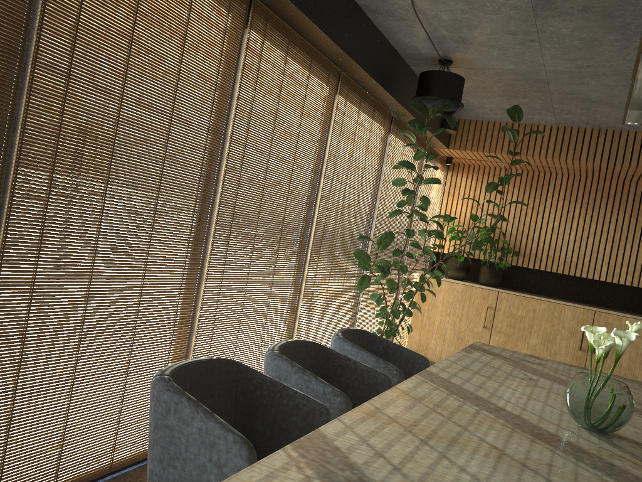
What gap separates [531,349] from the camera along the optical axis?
758 centimetres

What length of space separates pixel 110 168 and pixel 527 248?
6.84 metres

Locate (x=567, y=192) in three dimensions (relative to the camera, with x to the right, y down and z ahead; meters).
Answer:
(3.57, -0.70, 8.08)

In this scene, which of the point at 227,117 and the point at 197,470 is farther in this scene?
the point at 227,117

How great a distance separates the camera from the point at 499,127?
24.6 feet

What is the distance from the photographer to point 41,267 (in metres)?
2.59

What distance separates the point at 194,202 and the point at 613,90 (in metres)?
4.36

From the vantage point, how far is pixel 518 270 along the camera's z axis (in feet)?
27.8

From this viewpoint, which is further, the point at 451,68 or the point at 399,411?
the point at 451,68

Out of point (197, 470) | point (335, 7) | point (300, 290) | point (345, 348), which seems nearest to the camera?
point (197, 470)

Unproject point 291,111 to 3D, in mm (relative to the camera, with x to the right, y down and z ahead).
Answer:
(-232, -1009, 4335)

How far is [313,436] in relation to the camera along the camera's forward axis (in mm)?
1894

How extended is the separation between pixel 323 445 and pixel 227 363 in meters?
0.98

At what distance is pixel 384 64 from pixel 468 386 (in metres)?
3.27

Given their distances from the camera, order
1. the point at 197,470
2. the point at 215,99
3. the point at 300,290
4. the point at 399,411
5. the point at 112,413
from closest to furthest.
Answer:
1. the point at 197,470
2. the point at 399,411
3. the point at 112,413
4. the point at 215,99
5. the point at 300,290

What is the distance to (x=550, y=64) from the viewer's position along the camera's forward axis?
5.08m

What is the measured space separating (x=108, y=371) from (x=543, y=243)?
6.98 m

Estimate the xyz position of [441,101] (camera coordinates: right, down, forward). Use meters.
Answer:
(1.15, -1.33, 5.33)

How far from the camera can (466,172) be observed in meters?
8.72

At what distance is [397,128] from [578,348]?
12.4ft

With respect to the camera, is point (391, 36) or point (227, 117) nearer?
point (227, 117)

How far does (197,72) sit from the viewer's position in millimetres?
3315

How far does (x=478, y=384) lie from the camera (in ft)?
10.3
